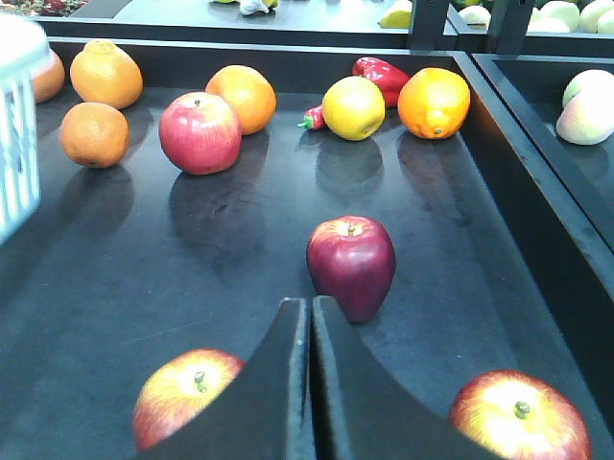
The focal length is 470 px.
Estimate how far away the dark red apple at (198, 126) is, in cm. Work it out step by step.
Actual size: about 9.7 cm
Opposite edges: (190, 93), (210, 172)
Size in pixels = sqrt((210 - 190)^2 + (172 - 93)^2) = 81 px
Depth = focal length * actual size / size in pixels = 470 * 9.7 / 81 = 56.3 cm
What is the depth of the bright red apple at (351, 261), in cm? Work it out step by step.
Actual size: about 8.7 cm
Opposite edges: (338, 218), (369, 319)
Size in pixels = sqrt((369 - 338)^2 + (319 - 218)^2) = 106 px
Depth = focal length * actual size / size in pixels = 470 * 8.7 / 106 = 38.6 cm
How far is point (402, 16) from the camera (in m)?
1.00
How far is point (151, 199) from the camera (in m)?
0.55
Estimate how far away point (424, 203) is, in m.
0.53
